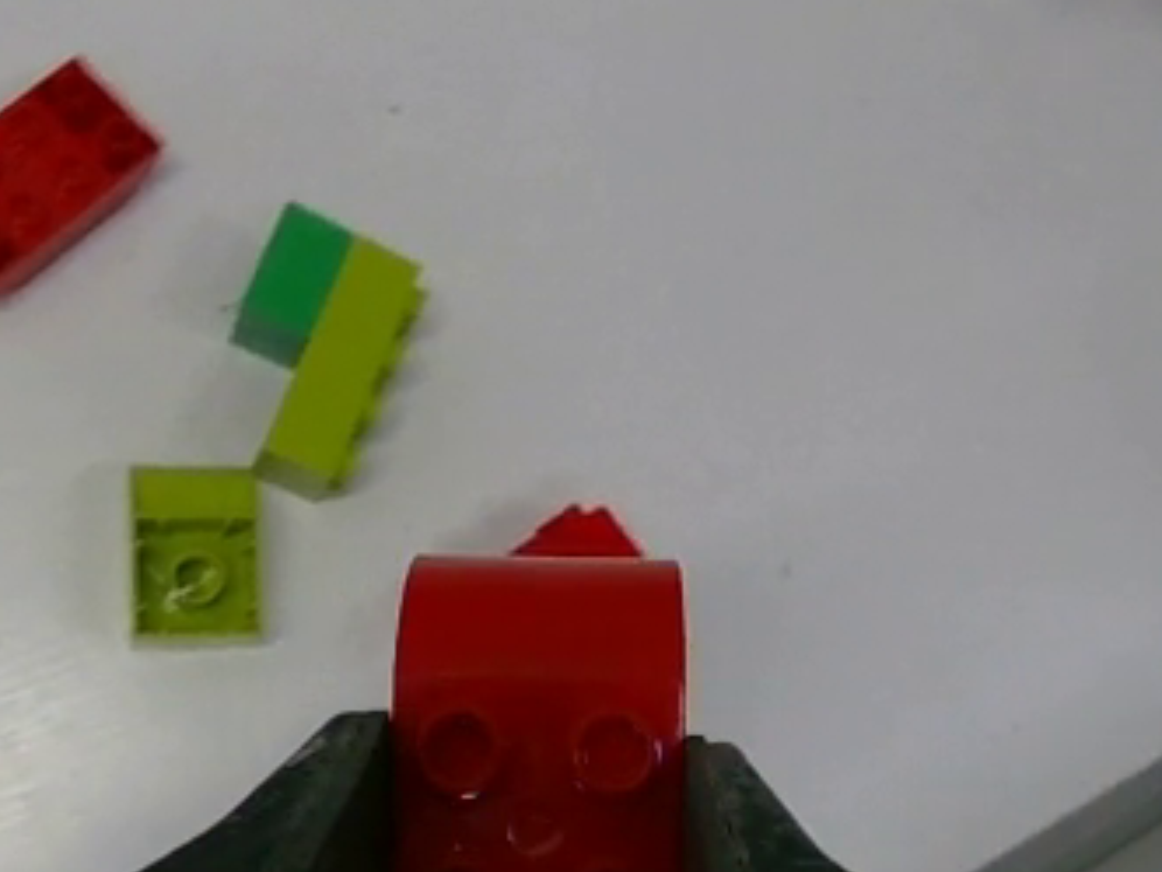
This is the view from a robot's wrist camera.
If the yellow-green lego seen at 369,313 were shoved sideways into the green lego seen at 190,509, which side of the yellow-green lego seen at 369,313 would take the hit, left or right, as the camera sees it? left
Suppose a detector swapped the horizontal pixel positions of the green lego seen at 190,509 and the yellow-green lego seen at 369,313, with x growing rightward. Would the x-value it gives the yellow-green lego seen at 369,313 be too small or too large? too small
